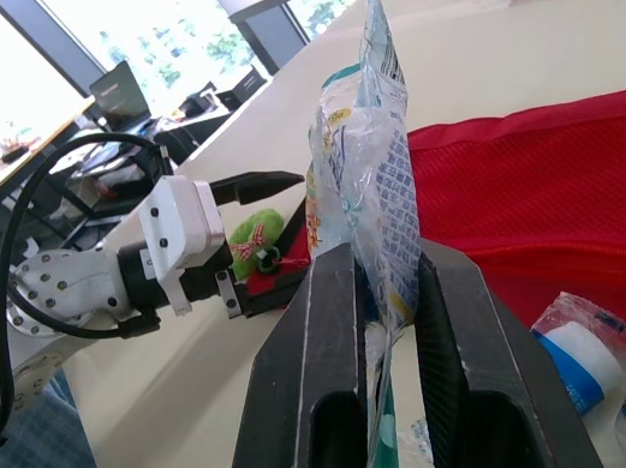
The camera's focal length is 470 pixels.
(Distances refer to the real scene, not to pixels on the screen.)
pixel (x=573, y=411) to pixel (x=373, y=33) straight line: 7.7 cm
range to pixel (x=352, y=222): 8.2 cm
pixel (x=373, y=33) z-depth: 9.6 cm
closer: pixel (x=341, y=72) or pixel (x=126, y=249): pixel (x=341, y=72)
